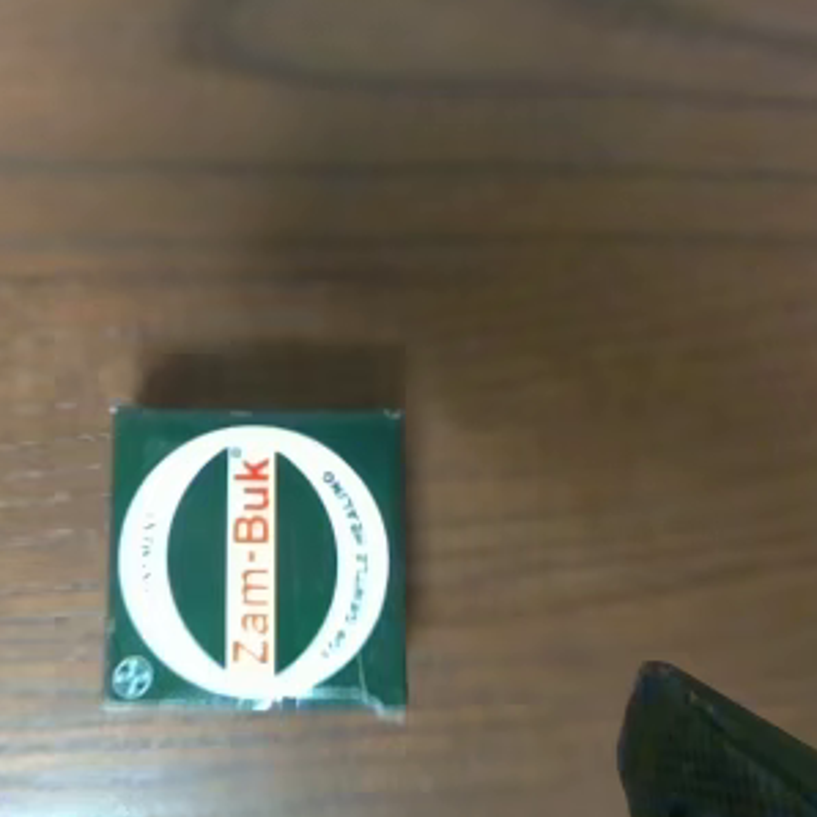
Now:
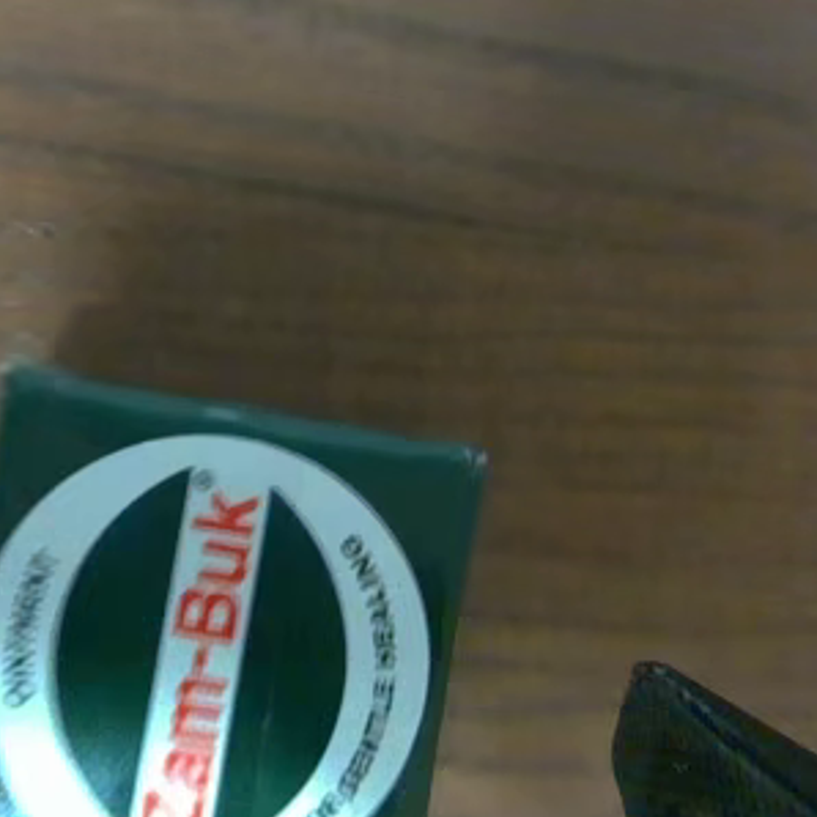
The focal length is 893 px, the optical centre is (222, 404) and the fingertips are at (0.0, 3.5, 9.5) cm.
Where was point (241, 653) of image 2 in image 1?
[274, 549]
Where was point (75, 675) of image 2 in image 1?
[179, 579]
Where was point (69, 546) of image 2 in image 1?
[165, 504]
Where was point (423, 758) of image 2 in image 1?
[393, 596]
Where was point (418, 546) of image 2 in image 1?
[367, 472]
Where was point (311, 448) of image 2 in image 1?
[295, 425]
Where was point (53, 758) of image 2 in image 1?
[176, 628]
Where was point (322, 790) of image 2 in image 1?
[335, 624]
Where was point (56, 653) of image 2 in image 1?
[167, 568]
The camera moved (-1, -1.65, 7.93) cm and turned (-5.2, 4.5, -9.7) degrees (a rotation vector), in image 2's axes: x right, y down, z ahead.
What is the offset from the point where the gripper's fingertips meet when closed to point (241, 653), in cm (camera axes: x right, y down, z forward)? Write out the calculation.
Match in image 1: (274, 549)
Lens distortion: small
With the camera's turn undone = (274, 549) rotated by (5.2, -4.5, 9.7) degrees = (186, 468)
Shift in y = 468 - 653 = -185 px
Pixels from centre = 468 - 404 = 64 px
Depth = (focal length * move down - pixels from centre * move ahead) / shift = (893 * (-1.65) - 64 * 7.93) / (-185) = (-1473.45 - 507.52) / (-185) = -1980.97 / (-185) = 10.7 cm
Right of the camera = (x - centre x) * depth / focal length = (241 - 222) * 10.7 / 893 = 0.2 cm
Down from the camera = (y - centre y) * depth / focal length = (653 - 404) * 10.7 / 893 = 3.0 cm
Offset = (right, down, depth) - fingertips = (0.2, 3.0, 10.7) - (0.0, 3.5, 9.5) = (0.2, -0.5, 1.2) cm
Between the fingers? maybe
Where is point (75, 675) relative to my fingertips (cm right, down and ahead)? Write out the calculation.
Match in image 1: (179, 579)
Lens distortion: small
With the camera's turn undone = (179, 579) rotated by (5.2, -4.5, 9.7) degrees = (88, 482)
Shift in y = 482 - 675 = -193 px
Pixels from centre = 482 - 404 = 78 px
Depth = (focal length * move down - pixels from centre * move ahead) / shift = (893 * (-1.65) - 78 * 7.93) / (-193) = (-1473.45 - 618.54) / (-193) = -2091.99 / (-193) = 10.8 cm
Right of the camera = (x - centre x) * depth / focal length = (75 - 222) * 10.8 / 893 = -1.8 cm
Down from the camera = (y - centre y) * depth / focal length = (675 - 404) * 10.8 / 893 = 3.3 cm
Offset = (right, down, depth) - fingertips = (-1.8, 3.3, 10.8) - (0.0, 3.5, 9.5) = (-1.8, -0.2, 1.3) cm
Between the fingers? maybe
